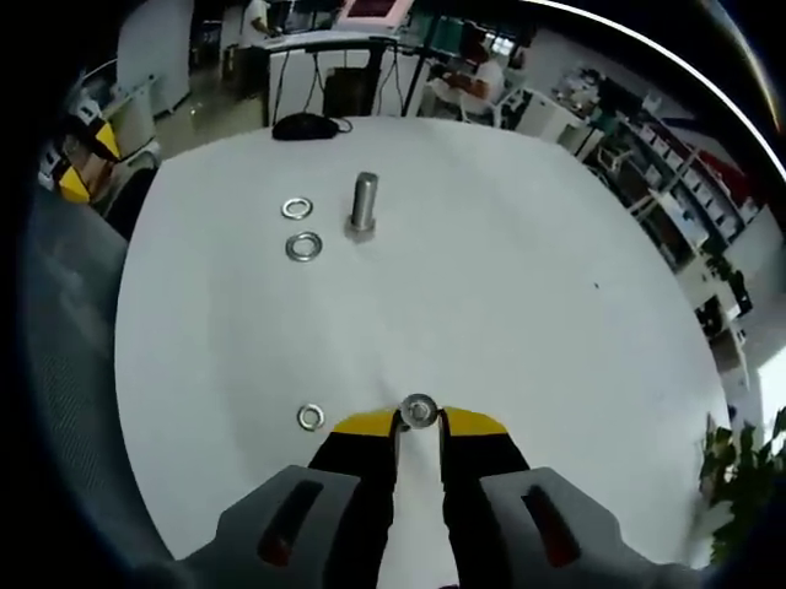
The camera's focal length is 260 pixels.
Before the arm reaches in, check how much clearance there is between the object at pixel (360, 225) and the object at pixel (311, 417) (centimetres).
16.0 cm.
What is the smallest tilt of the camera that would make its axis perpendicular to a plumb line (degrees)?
57°.
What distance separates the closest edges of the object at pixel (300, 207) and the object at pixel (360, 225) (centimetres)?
4.4 cm.
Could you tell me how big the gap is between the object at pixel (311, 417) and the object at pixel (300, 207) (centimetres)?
18.4 cm.
